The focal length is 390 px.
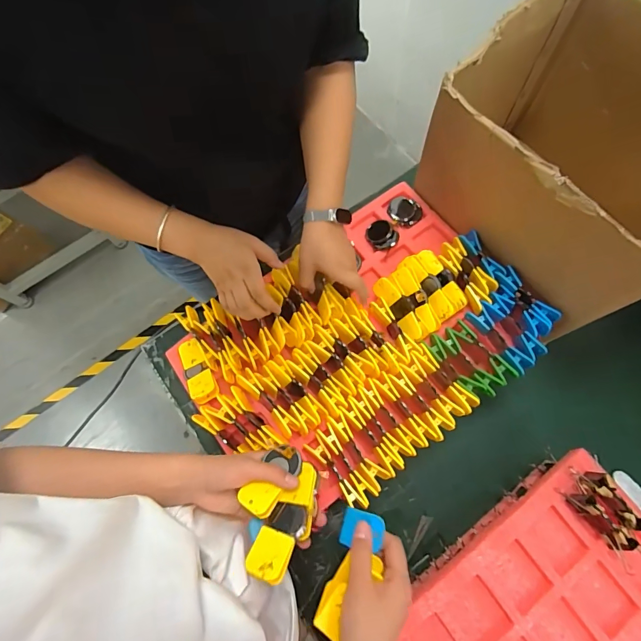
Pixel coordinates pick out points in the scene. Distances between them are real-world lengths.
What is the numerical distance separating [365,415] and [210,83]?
0.452 meters

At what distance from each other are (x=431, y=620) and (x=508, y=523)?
15.0cm

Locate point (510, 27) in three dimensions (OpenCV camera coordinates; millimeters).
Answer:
(247, -381, 503)

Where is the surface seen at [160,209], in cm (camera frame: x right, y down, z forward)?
(-20.5, -14.2, 49.6)

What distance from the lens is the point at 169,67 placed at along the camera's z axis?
0.423 meters

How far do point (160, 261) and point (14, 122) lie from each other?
0.358m

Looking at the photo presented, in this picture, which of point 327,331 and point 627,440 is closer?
point 327,331

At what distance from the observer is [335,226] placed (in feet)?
1.759

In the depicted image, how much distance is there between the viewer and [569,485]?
0.516 meters

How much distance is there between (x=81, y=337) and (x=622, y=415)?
1708 millimetres

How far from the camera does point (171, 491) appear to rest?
417 mm

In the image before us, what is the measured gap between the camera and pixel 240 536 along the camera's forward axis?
438mm

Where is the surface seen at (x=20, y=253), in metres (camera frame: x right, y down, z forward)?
(-1.170, -0.261, 1.509)

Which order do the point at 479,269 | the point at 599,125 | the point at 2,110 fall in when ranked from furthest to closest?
the point at 599,125 > the point at 479,269 > the point at 2,110

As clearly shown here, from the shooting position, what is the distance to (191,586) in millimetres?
326

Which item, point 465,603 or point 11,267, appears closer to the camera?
point 465,603

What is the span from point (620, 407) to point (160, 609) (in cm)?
73.3

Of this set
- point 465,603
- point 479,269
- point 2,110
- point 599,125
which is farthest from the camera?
point 599,125

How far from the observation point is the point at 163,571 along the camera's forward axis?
1.052ft

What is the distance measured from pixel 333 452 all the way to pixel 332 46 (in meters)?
0.525

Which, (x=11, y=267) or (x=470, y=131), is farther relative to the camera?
(x=11, y=267)

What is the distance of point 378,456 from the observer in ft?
1.743

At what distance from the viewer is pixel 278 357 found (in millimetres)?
555
